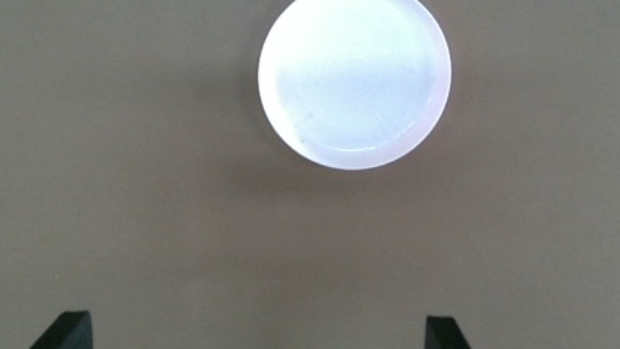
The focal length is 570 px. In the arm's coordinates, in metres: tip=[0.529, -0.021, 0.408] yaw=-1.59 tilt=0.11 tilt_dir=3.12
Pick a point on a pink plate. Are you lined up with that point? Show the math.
Pink plate: at (353, 75)
Where the gripper would land: (286, 90)
Gap right in the picture ≈ 0.067 m
Gap up in the picture ≈ 0.014 m
Picture right, in the arm's axes = (cos(yaw), sin(yaw)) = (cos(-1.59), sin(-1.59)) = (-0.019, -1.000)
Picture up, in the arm's axes = (-sin(yaw), cos(yaw)) = (1.000, -0.019)
Move = gap right × picture right + gap up × picture up = 0.067 × (-0.019, -1.000) + 0.014 × (1.000, -0.019) = (0.013, -0.067) m
Target = tip + move = (0.529, -0.021) + (0.013, -0.067) = (0.542, -0.088) m
Distance to move = √(0.013² + (-0.067)²) = 0.068 m
Lined up (within 0.02 m)? 0.068 ≥ 0.02, so no
